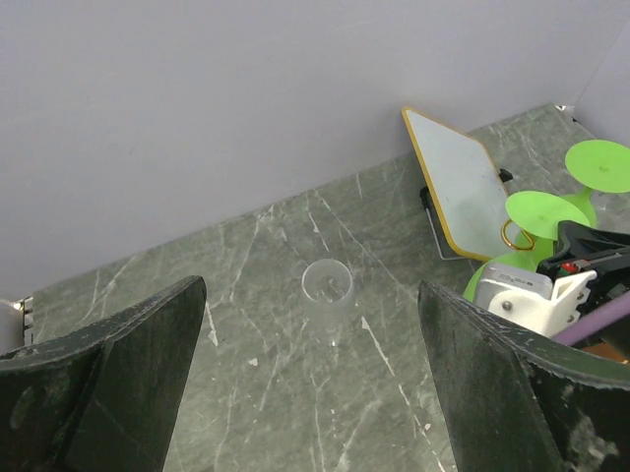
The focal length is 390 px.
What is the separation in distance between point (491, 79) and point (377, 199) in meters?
0.302

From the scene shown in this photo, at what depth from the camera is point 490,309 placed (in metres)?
0.239

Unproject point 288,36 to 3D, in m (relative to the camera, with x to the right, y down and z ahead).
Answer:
(-0.032, -0.259, 0.491)

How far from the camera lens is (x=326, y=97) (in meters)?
0.590

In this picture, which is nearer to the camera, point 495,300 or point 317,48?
point 495,300

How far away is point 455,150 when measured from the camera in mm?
667

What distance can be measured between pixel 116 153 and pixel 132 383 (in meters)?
0.515

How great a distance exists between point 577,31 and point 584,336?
2.220 feet

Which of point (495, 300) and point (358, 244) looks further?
point (358, 244)

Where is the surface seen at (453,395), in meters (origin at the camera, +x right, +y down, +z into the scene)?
(0.041, 0.046, 0.112)

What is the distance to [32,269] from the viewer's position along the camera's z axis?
62.7 cm

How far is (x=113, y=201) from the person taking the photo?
1.922 ft

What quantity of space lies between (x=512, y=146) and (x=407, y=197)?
258mm

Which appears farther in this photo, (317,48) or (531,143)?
(531,143)

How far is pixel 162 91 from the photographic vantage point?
485 millimetres

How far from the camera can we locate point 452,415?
0.112 m

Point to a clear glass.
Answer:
[327,288]

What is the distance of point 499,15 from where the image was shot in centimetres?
59.1
